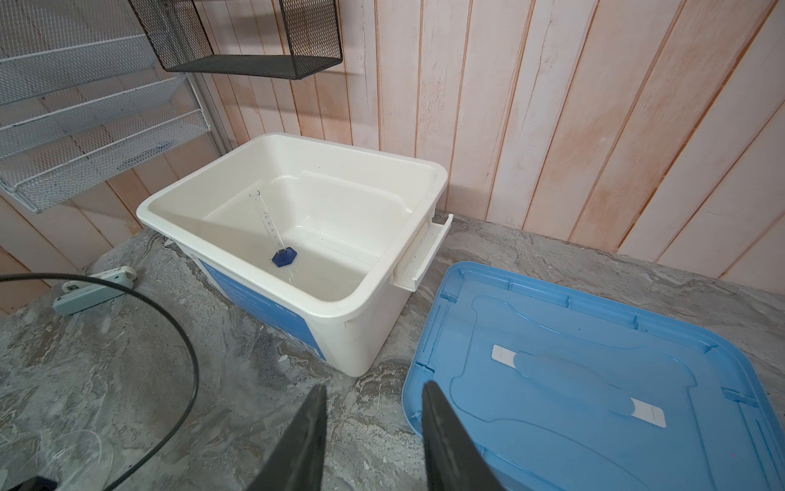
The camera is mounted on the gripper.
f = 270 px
<question>Gripper yanks the blue lid sideways, camera view: which way does it go, right or left?
[1] right
[2] left</question>
<answer>[2]</answer>
<question>Would pushing the blue lid toward the gripper mean moving it rightward in the camera's view?
[1] yes
[2] no</question>
<answer>[2]</answer>
